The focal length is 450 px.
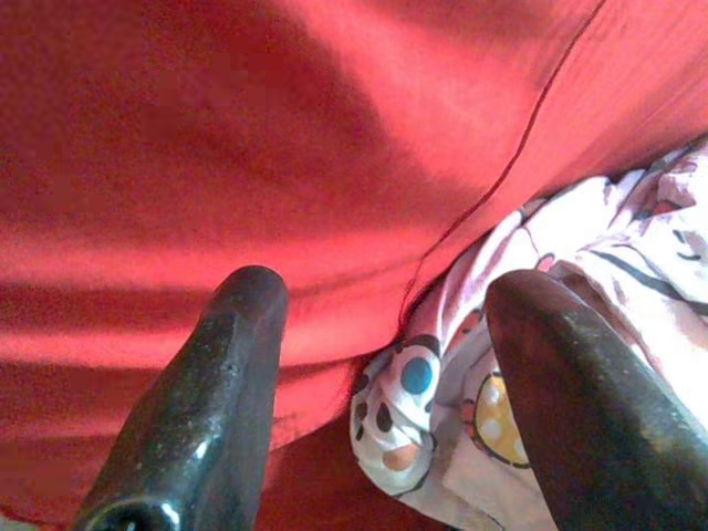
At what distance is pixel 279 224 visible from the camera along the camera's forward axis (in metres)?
0.14

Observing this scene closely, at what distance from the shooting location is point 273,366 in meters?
0.09

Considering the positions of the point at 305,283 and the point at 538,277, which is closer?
the point at 538,277

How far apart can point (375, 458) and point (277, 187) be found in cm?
29.2

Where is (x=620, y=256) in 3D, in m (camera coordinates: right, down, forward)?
(0.205, -0.007, 0.334)

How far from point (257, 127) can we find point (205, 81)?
0.02m

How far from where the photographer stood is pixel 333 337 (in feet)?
0.81

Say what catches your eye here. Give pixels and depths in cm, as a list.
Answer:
- red cloth (278, 133): 10.3 cm

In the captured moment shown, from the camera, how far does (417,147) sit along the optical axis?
0.13 m

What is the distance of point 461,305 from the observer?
0.35 meters

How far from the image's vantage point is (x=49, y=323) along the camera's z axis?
4.55 inches

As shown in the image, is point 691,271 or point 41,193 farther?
point 691,271

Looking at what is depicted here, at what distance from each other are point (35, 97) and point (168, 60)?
0.89 inches

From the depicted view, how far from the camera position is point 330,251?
0.16 metres

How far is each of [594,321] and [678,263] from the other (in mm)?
324

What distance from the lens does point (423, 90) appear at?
11.3cm

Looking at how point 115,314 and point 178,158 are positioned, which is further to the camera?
point 115,314

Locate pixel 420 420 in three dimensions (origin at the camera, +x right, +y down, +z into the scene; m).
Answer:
(0.053, 0.121, 0.342)
